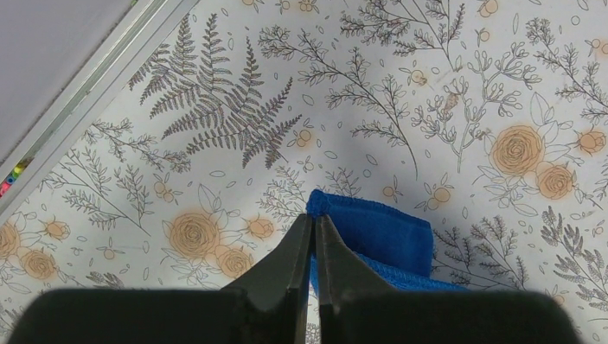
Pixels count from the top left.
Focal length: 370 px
the point at <515, 155> distance to camera (cm) = 27.7
distance from camera to the point at <502, 19> (cm) = 25.7
the point at <515, 155> ↔ the point at <192, 91> distance (cm) = 25.0
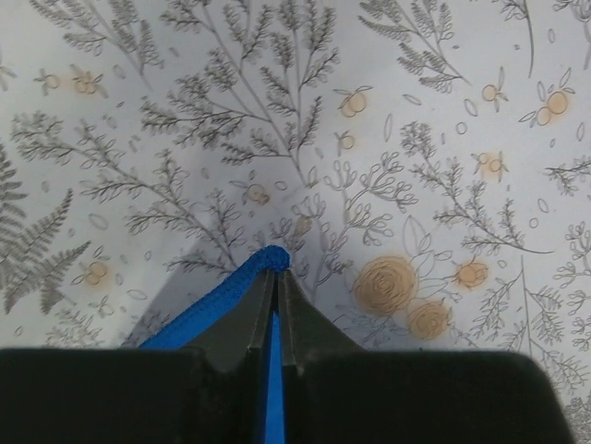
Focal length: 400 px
the point at <153, 86> distance to camera (cm) = 18.6
distance from camera to the point at <459, 134> (cm) = 21.9
the point at <129, 289> ↔ the point at <367, 207> distance (cm) = 13.8
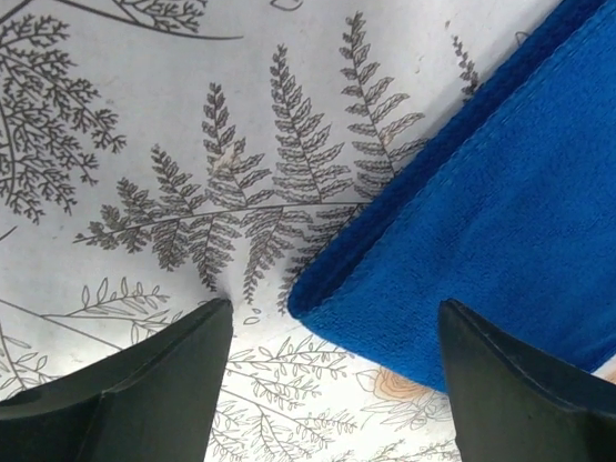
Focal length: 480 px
the point at <321, 170> distance to camera (cm) = 13.4
distance from camera to the point at <607, 154> (cm) = 14.6
the point at <435, 30> ↔ the point at <147, 139> distance (cm) = 7.7
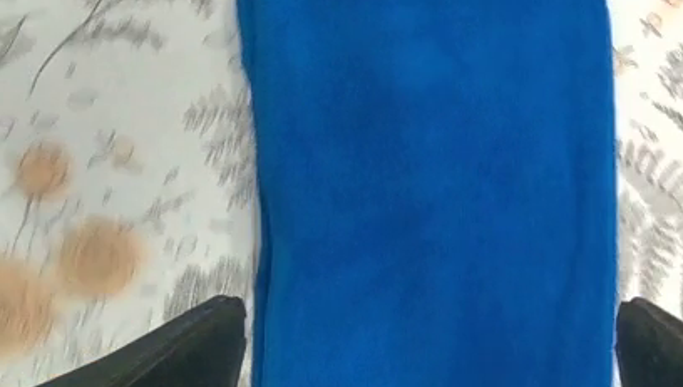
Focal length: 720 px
the point at <449, 299> distance to camera (cm) = 29.5
distance from camera to the point at <456, 57> (cm) = 29.2
the point at <106, 364> ↔ the point at <327, 371> distance (cm) = 18.9
